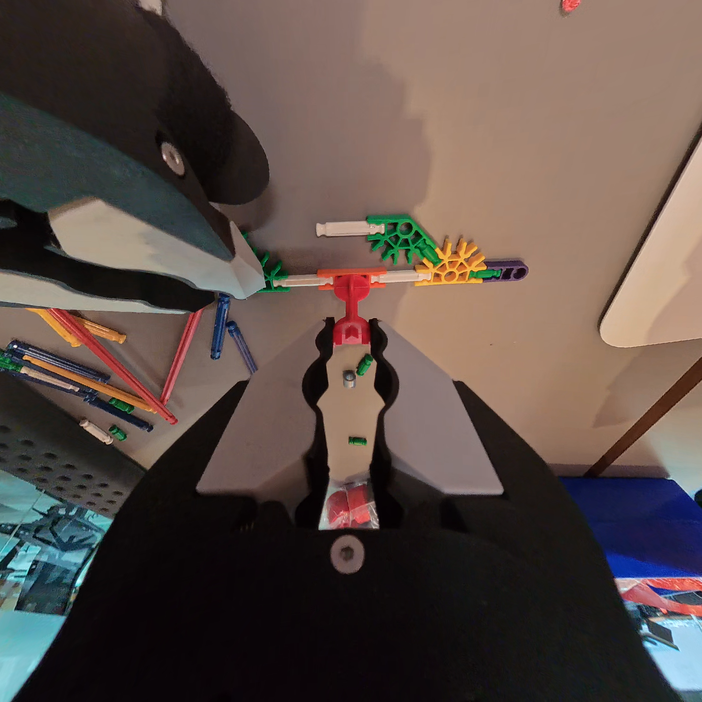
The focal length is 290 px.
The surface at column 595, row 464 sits 34 cm from the camera.
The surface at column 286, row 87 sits 11 cm from the camera.
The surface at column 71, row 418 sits 25 cm from the camera.
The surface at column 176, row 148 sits 6 cm from the camera.
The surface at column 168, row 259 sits 8 cm from the camera.
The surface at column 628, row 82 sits 11 cm from the camera.
